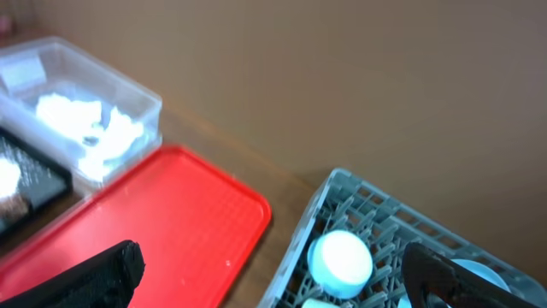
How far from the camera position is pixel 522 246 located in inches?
21.56

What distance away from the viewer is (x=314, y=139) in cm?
62.1

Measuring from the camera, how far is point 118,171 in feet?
1.87

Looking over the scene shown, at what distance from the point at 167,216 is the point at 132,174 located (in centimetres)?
12.1

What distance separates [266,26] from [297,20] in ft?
0.21

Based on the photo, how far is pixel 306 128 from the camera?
61.7 centimetres

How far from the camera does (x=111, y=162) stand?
0.58 m

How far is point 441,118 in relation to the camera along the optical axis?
0.48 metres

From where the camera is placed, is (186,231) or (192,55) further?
(192,55)

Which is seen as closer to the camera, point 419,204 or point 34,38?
point 419,204

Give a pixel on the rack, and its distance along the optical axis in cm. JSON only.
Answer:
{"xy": [367, 210], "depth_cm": 64.1}

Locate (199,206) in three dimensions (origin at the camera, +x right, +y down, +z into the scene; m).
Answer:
(-0.147, 0.110, 0.574)

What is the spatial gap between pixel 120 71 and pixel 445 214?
90.2cm

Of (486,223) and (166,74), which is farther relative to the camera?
(166,74)

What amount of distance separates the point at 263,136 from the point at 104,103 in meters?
0.40

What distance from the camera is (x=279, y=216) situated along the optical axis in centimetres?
61.4

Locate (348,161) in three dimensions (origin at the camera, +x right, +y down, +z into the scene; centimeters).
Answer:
(17.2, 1.8, 61.6)

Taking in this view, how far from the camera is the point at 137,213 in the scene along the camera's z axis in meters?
0.53
